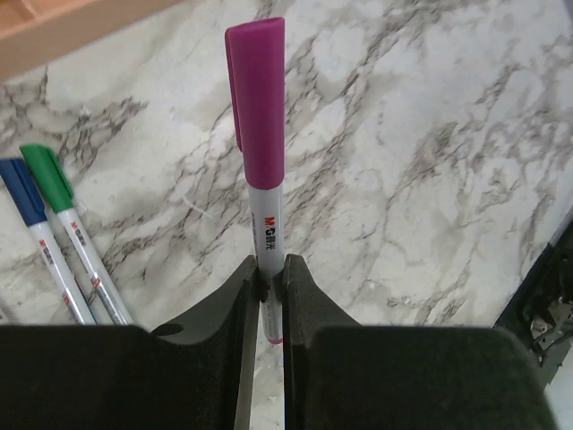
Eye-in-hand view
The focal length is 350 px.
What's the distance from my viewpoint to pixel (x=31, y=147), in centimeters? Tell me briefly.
The distance between the lens and pixel (x=31, y=147) is 19.6 cm.
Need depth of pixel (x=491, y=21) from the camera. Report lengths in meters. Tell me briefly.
Pixel (x=491, y=21) appears at a camera distance of 0.402 m.
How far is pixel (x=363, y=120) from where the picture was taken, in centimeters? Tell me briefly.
Pixel (x=363, y=120) has a depth from the camera of 31.5 cm.
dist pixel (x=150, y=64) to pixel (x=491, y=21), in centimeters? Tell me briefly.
Between pixel (x=150, y=64) and pixel (x=491, y=21), the distance is 38.7 cm.
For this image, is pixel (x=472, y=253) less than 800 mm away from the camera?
Yep
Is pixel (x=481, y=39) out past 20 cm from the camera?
Yep
